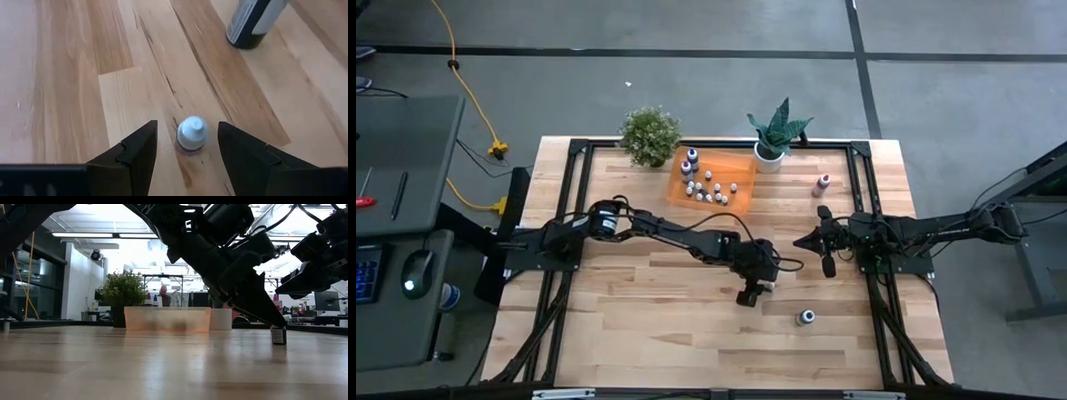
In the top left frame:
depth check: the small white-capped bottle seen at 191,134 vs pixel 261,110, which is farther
pixel 261,110

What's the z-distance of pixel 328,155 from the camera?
about 12.5 centimeters

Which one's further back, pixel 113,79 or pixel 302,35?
pixel 302,35

